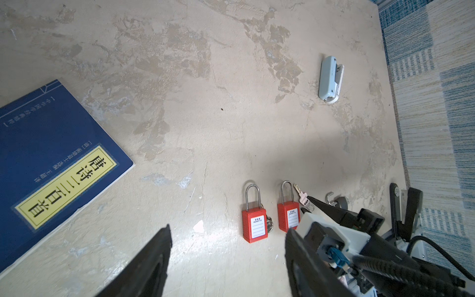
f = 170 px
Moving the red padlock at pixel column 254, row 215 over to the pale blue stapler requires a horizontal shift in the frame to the right.
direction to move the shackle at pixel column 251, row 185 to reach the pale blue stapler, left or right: right
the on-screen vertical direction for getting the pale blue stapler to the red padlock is down
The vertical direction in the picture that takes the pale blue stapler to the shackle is down.
